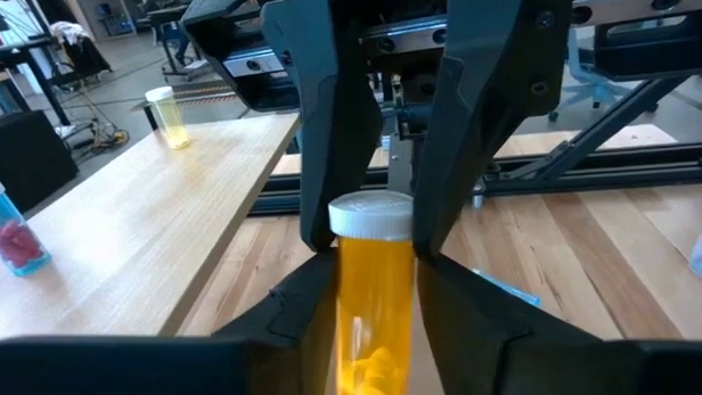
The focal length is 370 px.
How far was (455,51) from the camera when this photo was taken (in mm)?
102

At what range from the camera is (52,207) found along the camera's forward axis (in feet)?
1.061

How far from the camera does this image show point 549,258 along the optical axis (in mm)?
383

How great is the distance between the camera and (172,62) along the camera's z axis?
494.0cm

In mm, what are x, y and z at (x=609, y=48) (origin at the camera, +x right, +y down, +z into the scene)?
(98, -57, 139)

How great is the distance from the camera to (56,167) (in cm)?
285.7

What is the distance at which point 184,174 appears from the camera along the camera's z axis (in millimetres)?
343

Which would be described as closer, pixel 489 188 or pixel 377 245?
pixel 377 245

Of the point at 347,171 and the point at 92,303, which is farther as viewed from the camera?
the point at 92,303

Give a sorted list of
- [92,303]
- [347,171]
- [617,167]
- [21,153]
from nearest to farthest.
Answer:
1. [347,171]
2. [92,303]
3. [617,167]
4. [21,153]

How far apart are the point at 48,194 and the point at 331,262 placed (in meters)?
3.550

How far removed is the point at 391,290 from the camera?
0.099 meters

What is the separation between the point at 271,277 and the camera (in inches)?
16.65

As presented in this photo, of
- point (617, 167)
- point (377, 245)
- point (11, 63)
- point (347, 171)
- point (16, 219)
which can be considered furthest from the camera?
point (11, 63)

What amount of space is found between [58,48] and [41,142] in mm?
2020

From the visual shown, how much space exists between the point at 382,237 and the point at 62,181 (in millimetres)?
3634

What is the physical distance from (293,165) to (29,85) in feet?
14.425

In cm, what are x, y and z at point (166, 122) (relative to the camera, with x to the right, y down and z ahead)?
(-19.7, -8.1, 39.5)

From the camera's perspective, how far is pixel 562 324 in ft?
0.206

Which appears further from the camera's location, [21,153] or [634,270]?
[21,153]

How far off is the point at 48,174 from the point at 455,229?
3.398 meters

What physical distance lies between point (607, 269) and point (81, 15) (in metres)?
6.321

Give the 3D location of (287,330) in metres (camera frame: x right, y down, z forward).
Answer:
(-0.010, 0.022, 0.060)
